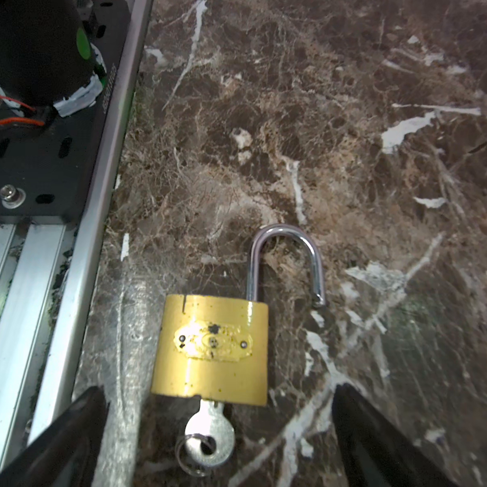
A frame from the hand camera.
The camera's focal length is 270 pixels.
From the camera's perspective, if the gripper moves sideways to knock the aluminium rail at 66,295 aside, is the gripper side closest to the aluminium rail at 66,295 its left or right?
Answer:
left
In pixel coordinates where y counts downward from the top row, which of the silver key at 209,435 or the brass padlock at 209,345 has the larger y value?
Answer:
the silver key
Suppose a gust pushed the aluminium rail at 66,295 rightward in the camera's view. Would that bring it nearer to the silver key at 209,435 side to side?
Answer:
yes
Treating the picture as a map oriented with north at the top, which is further south: the silver key at 209,435 or the aluminium rail at 66,295?
Answer:
the silver key
